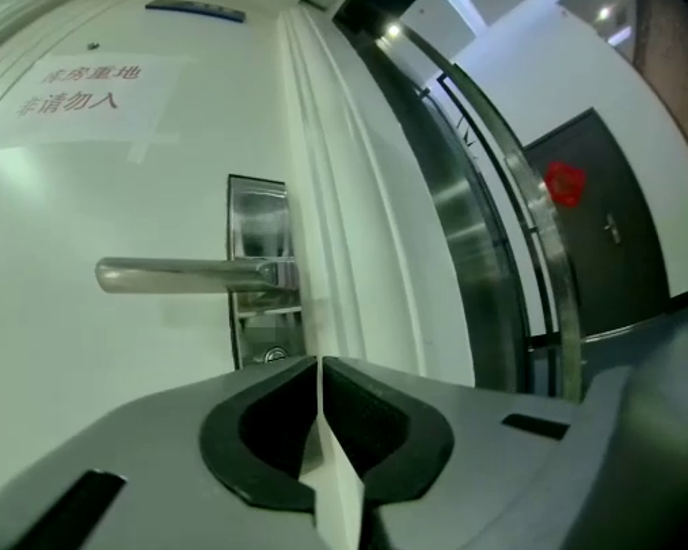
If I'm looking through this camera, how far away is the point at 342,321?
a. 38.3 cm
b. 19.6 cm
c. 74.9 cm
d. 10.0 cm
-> b
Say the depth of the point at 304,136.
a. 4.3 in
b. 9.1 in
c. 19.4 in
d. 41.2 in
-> b
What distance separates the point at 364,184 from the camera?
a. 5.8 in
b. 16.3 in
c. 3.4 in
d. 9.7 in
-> d
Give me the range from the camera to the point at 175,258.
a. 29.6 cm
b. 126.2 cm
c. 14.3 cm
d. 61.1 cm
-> c
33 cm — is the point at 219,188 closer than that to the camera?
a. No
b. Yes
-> b
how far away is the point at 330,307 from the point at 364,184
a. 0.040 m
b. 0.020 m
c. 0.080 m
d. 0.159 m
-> d
